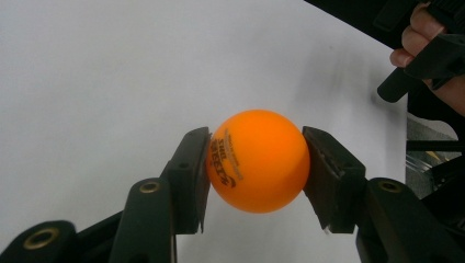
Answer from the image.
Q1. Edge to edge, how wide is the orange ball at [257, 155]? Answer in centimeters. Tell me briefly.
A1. Roughly 3.5 centimeters.

